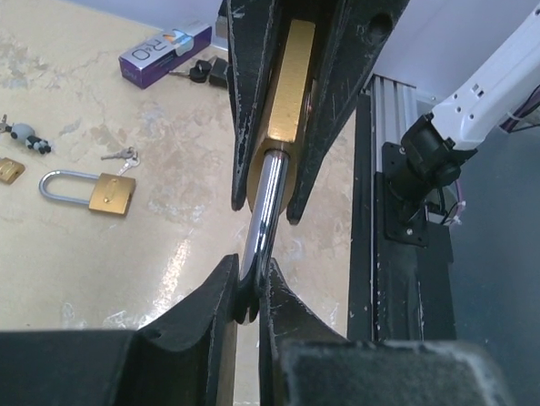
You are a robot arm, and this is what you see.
The camera sees the point at <196, 331> at a depth of 7.4 centimeters.
Between the point at <32, 322> and the point at <452, 21>, the one that lies farther from the camera is the point at <452, 21>.
From the camera's viewpoint, the closer of the point at <328, 61> and the point at <71, 268> is the point at <328, 61>.
Along the camera's viewing axis, the point at <418, 198> is 55.6 centimeters out.
The point at <130, 319> appears at a camera distance of 39.9 centimeters.
The actual distance between the point at <452, 21> and the point at <130, 319> is close to 71.8 centimeters.
